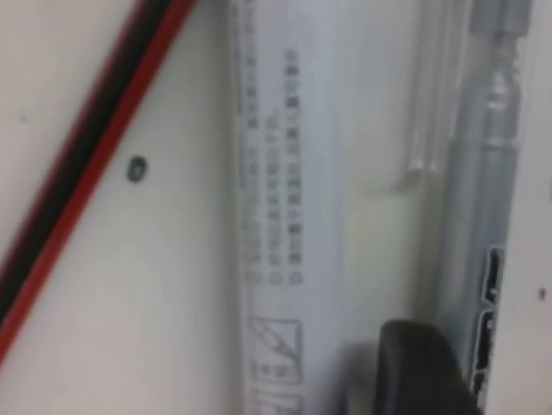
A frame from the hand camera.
<question>Point to a thin red pencil.</question>
<answer>[81, 166]</answer>
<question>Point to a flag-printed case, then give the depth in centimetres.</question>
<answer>not in frame</answer>
<question>Report the depth value at point [57, 254]. (in centimetres) Digits only.</question>
<answer>12.6</answer>
<question>Point to a flat white strip, then give the depth in centimetres.</question>
<answer>[285, 185], 11.2 centimeters</answer>
